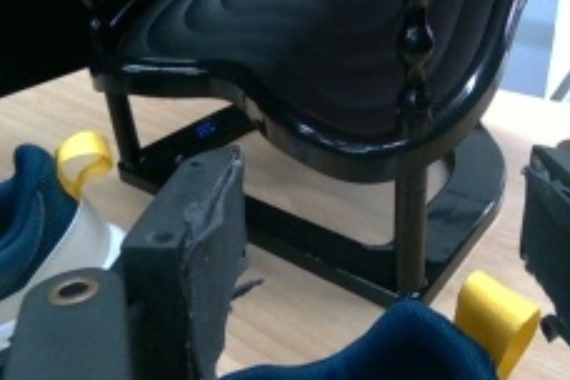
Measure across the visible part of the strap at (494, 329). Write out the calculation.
True size ≈ 2.2 cm
Endpoints: (458, 307), (526, 349)
Size in pixels = sqrt((526 - 458)^2 + (349 - 307)^2) = 80 px
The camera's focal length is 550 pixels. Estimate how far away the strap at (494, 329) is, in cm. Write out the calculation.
Distance from the camera = focal length * true size / size in pixels = 550 * 2.2 / 80 = 15.1 cm
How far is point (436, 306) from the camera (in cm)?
29.9
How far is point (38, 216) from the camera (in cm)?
24.3
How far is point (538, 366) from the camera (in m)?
0.263
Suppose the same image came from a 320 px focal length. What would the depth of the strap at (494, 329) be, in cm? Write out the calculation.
Distance from the camera = focal length * true size / size in pixels = 320 * 2.2 / 80 = 8.8 cm
